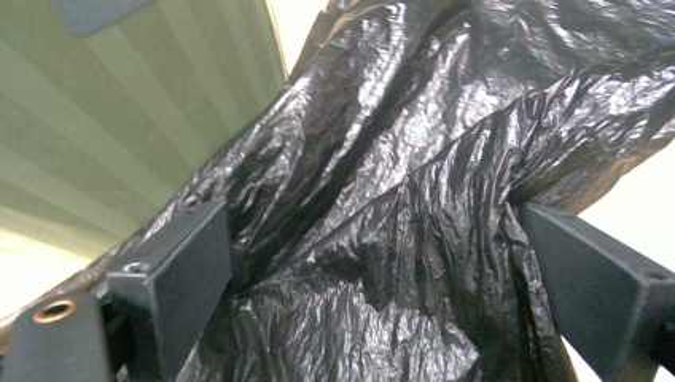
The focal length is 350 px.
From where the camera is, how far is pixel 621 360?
0.211 feet

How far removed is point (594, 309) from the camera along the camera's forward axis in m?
0.07

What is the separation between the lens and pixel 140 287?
5.9 cm

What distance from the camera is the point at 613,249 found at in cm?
7.0

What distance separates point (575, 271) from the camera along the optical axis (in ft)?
0.25

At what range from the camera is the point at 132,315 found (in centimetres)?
6.0

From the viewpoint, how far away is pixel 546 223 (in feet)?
0.28

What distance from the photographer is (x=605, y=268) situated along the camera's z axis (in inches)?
2.68

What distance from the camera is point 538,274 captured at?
0.09 meters

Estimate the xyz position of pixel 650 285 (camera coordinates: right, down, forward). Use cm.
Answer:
(5.4, 1.6, 6.0)
